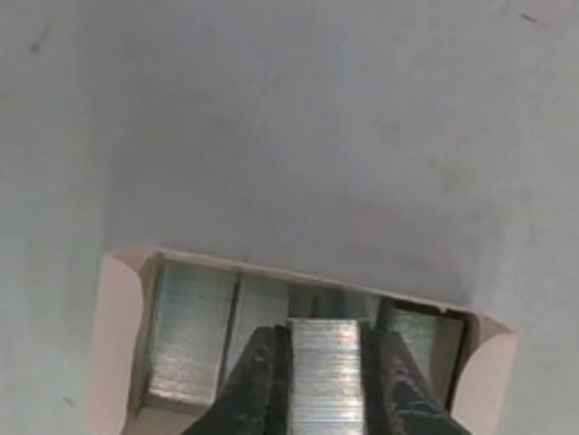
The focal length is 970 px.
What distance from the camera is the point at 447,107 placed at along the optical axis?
0.514 feet

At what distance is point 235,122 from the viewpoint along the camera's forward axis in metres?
0.159

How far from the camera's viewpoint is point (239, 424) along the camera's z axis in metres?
0.104

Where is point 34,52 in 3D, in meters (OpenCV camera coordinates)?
(-0.041, -0.026, 0.158)

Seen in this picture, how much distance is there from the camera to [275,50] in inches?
6.15

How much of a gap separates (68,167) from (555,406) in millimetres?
92

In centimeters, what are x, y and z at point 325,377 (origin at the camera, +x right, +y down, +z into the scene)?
(0.5, 2.1, 12.8)

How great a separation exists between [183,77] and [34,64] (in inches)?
0.94

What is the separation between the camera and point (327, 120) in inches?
6.21

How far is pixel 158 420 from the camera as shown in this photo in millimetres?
158

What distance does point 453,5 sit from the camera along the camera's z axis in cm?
15.4

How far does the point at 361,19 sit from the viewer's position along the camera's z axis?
0.155 metres

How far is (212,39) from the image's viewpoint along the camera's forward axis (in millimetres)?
156

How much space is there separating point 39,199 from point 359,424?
70mm

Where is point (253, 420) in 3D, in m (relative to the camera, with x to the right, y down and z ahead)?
(-0.004, 0.022, 0.105)

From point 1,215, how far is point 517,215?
85 mm

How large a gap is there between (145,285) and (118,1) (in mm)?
46
